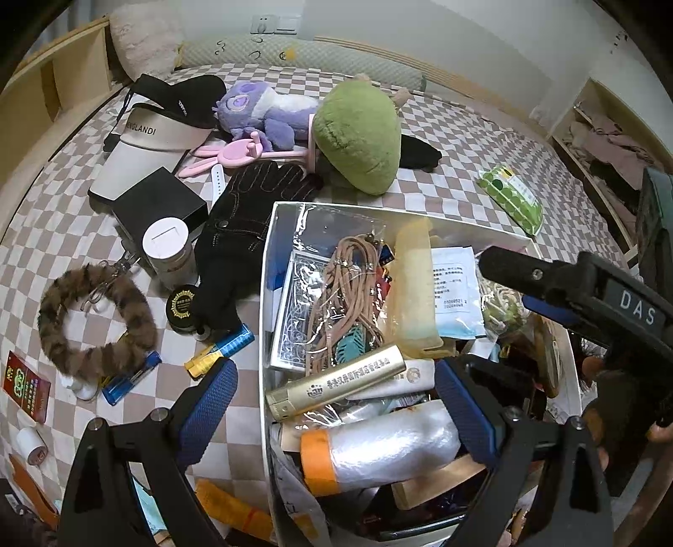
Looking at this photo, what's the depth of the pale blue printed sachet at pixel column 454, row 286? A rough figure will do. 8 inches
Is it the white storage box at pixel column 269, row 269 or the point at column 169, row 366 that's closer to the camera? the white storage box at pixel column 269, row 269
How far does the camera sit from the point at column 332, row 372? A rough figure will do. 6 inches
What depth does the camera see the point at column 170, row 348 at? A rough figure will do. 9 inches
Could you figure out which of the wrapped roll at pixel column 387, row 446 and the gold tube at pixel column 337, row 383 is farther away? the gold tube
Along the viewing direction, how far away is the point at column 269, row 245? A rough figure will do. 7 inches
Answer this for the image: the point at column 182, row 306 closer to the camera than the point at column 489, row 256? Write 1 for yes and 0 for no. 0
What's the length of the vector from the gold tube at pixel column 337, row 383 to the white storage box at pixel column 269, row 269? A rough figure will do. 3 inches
